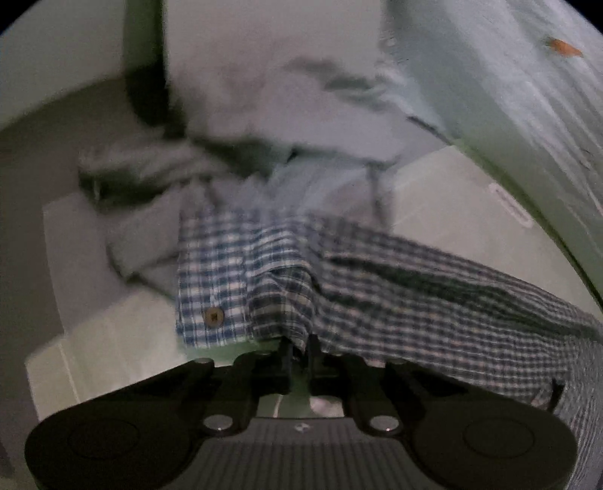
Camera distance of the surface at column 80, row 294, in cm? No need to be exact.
about 16 centimetres
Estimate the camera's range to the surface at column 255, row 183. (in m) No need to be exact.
about 0.24 metres
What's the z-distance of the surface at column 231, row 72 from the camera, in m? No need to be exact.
about 0.23 metres
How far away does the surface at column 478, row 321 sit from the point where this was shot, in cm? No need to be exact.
about 21 centimetres
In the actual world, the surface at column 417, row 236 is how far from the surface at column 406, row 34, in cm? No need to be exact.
about 43 centimetres
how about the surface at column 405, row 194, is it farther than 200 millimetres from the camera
yes
